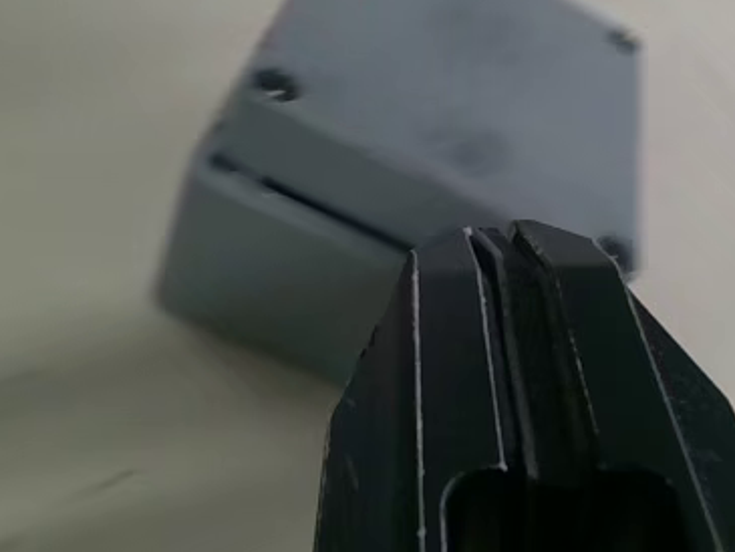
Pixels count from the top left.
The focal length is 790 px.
Has the spot at pixel (613, 375) got more than 4cm of space between it and the camera? True or false?
=> True.
As seen in the photo, which lies farther from the camera: the spot at pixel (337, 482) or the spot at pixel (548, 63)?
=> The spot at pixel (548, 63).
In this picture, how far from the camera is the spot at pixel (524, 192)?
=> 11.0cm.
So how far away from us is the spot at pixel (85, 546) in this picture?
=> 11.5cm.
Find the distance between the spot at pixel (5, 546) and the camera.
=> 11.1cm.
What distance is the spot at pixel (81, 472) from the camera at?
=> 12.0cm.
